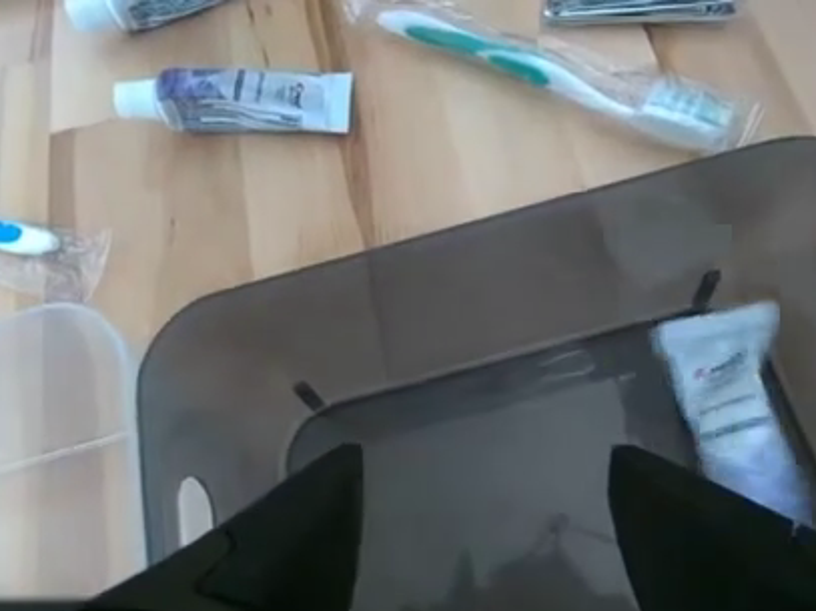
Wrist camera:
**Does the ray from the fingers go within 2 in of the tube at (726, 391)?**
Nope.

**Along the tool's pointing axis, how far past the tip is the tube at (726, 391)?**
It's 8.9 cm.

